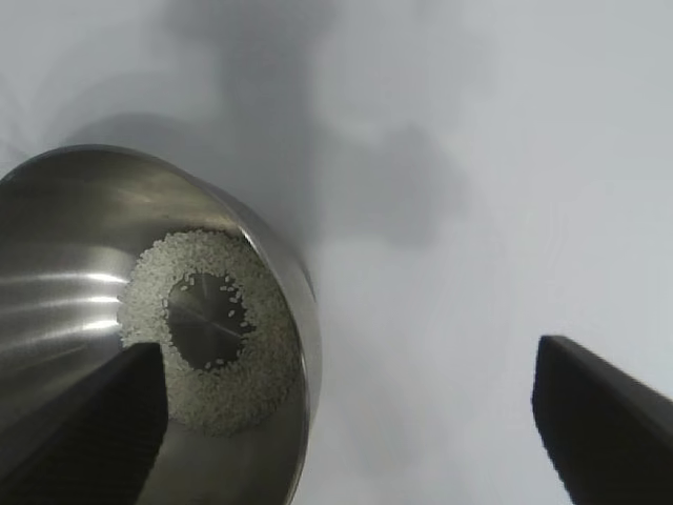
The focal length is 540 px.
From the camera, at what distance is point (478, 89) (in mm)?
283

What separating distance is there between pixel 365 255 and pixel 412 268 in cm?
2.8

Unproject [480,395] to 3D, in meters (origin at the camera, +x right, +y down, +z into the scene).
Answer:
(0.074, 0.082, 0.287)

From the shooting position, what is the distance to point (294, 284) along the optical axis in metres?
0.245

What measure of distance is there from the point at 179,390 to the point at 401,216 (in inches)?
6.82

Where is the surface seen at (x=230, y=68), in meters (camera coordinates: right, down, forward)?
(-0.065, -0.102, 0.323)

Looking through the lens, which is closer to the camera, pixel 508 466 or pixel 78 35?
pixel 508 466

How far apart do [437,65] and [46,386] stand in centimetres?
28.3

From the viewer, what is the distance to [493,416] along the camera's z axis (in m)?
0.285

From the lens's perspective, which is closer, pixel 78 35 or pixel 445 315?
pixel 445 315

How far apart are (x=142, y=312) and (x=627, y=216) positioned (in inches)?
11.04

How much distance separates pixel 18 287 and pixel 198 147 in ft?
0.414

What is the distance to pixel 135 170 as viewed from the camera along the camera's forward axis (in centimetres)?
27.6

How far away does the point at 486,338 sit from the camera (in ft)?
0.936

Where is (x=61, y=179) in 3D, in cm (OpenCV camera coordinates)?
(-13.8, -3.0, 27.0)

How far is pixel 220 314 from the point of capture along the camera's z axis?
32.5cm

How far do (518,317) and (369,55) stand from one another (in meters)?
0.162

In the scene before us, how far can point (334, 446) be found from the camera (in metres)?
0.311

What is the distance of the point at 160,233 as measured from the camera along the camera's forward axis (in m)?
0.331

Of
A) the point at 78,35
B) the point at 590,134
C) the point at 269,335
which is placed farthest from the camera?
the point at 78,35

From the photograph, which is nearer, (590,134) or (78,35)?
(590,134)

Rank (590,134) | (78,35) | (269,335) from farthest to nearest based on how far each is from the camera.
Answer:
1. (78,35)
2. (269,335)
3. (590,134)

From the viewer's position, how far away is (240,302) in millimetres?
319
